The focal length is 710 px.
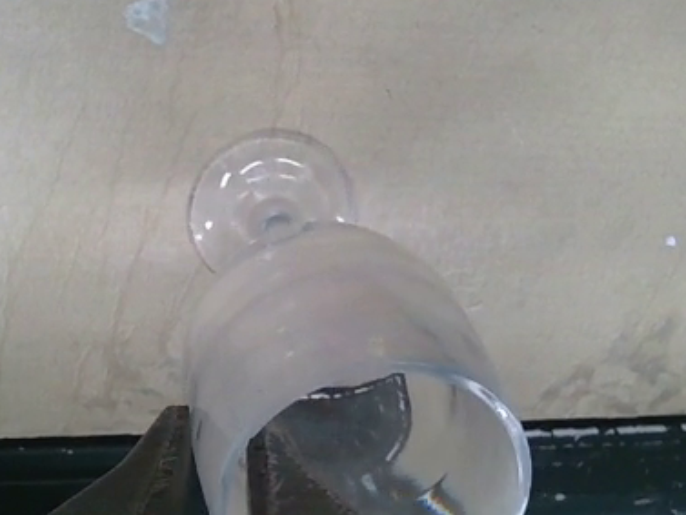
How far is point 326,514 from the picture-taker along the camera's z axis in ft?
0.283

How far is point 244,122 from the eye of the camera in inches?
10.81

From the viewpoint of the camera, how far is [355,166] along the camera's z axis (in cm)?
29.3

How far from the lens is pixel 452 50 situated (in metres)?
0.286

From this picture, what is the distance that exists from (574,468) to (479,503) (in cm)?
27.0

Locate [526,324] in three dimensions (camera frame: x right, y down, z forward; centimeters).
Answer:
(8.6, 3.2, 34.4)

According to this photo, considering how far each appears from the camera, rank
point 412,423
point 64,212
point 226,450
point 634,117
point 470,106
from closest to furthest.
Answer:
point 226,450, point 412,423, point 64,212, point 470,106, point 634,117

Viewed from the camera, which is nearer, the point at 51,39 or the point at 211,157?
the point at 51,39

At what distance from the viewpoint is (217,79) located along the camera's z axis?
26.6 cm

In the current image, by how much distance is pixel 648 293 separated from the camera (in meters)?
0.356

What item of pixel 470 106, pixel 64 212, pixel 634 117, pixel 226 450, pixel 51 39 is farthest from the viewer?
pixel 634 117

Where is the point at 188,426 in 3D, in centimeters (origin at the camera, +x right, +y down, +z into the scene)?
(-2.8, 3.1, 12.6)

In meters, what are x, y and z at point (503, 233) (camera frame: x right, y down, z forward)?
(0.069, -0.010, 0.323)

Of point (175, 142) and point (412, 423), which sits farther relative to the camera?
point (175, 142)

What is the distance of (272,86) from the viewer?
0.273 m

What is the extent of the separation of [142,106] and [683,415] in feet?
1.049

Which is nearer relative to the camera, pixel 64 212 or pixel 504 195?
pixel 64 212

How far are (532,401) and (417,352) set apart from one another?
258mm

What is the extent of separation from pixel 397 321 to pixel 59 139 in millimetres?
180

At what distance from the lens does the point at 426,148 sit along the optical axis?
299mm

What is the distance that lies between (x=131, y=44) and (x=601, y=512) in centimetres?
34.0

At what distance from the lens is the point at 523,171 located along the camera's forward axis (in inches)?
12.36

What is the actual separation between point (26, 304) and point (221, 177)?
9.6 centimetres
